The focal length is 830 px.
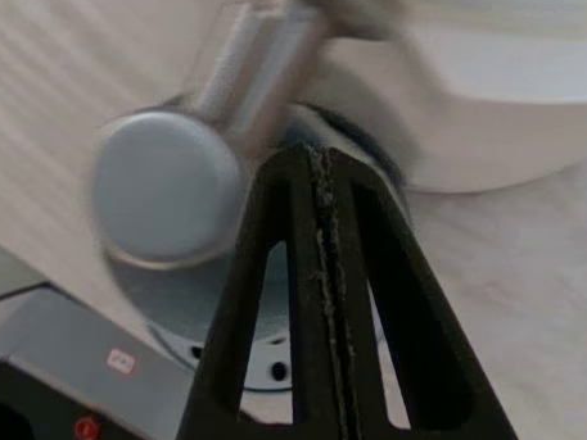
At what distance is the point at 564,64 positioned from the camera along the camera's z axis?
6.35 inches

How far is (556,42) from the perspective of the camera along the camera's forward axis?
0.527 feet

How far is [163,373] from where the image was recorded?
3.202 ft

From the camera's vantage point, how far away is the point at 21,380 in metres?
1.01

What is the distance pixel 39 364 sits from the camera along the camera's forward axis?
1.00 meters

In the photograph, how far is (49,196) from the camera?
427 mm

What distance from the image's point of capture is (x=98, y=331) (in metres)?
0.99

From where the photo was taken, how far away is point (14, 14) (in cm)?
43.1

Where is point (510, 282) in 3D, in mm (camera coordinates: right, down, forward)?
(103, 30, 404)

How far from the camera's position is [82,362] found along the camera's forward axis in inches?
39.05
